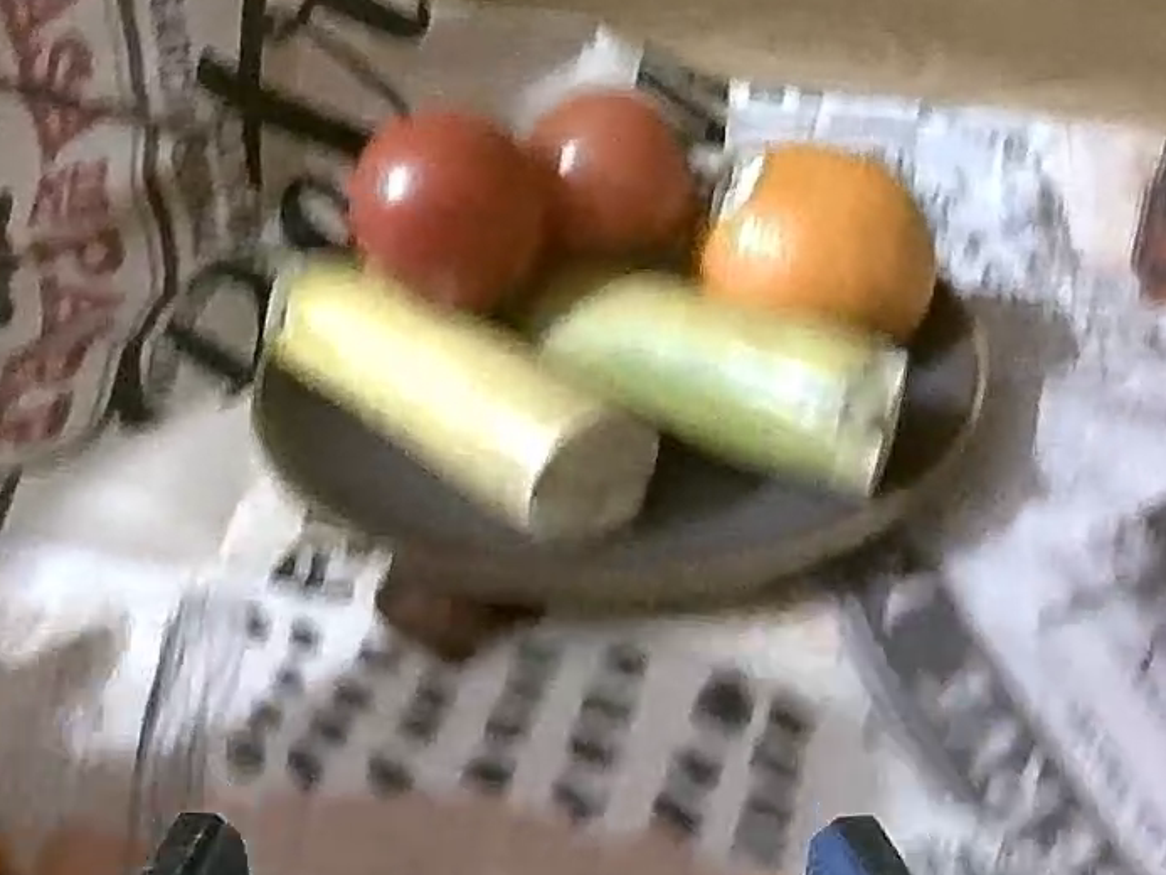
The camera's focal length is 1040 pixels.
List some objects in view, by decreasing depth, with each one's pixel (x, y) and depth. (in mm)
- red tomato: [628, 189]; 237 mm
- orange tangerine: [837, 236]; 233 mm
- dark round plate: [707, 530]; 228 mm
- red tomato: [446, 204]; 221 mm
- corn cob: [535, 448]; 213 mm
- corn cob: [808, 399]; 206 mm

